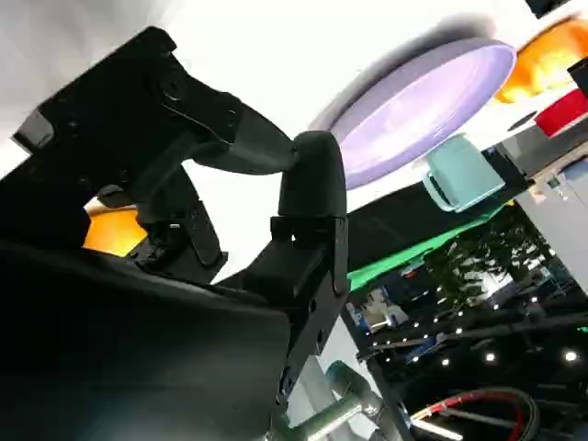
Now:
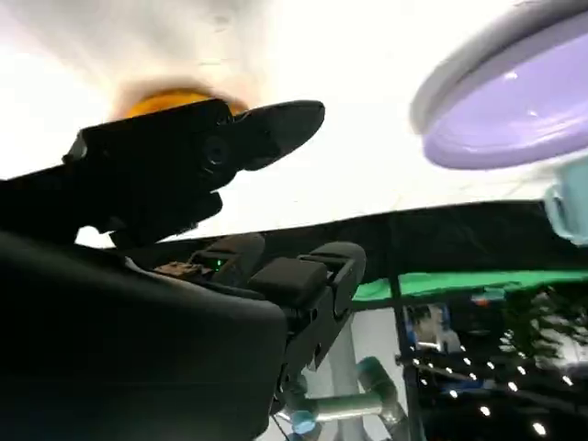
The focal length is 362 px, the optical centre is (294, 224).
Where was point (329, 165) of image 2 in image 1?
[241, 221]
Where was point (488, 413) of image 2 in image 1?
[448, 364]
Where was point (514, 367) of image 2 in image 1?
[454, 314]
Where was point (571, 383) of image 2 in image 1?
[499, 308]
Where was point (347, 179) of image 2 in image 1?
[261, 224]
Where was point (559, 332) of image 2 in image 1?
[477, 270]
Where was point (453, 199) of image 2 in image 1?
[355, 205]
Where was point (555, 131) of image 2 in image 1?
[412, 138]
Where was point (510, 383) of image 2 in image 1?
[457, 330]
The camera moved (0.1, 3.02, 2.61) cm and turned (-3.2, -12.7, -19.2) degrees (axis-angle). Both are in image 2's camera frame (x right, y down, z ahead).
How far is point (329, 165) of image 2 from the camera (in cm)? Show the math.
In image 1: (241, 221)
Lens distortion: small
With the camera's turn undone = (241, 221) rotated by (3.2, 12.7, 19.2) degrees = (327, 197)
Disparity in y = 197 - 165 = 32 px
Pixels from centre = 197 - 224 = -27 px
Depth = (focal length * move down - pixels from centre * move ahead) / disparity = (362 * 3.02 - (-27) * 2.61) / 32 = (1093.24 - (-70.47)) / 32 = 1163.71 / 32 = 36.4 cm
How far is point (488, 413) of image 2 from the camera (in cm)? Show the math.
In image 1: (448, 364)
Lens distortion: small
With the camera's turn undone = (448, 364) rotated by (3.2, 12.7, 19.2) degrees = (488, 416)
Disparity in y = 416 - 413 = 3 px, too small to triangulate
Depth ~ 424.0 cm
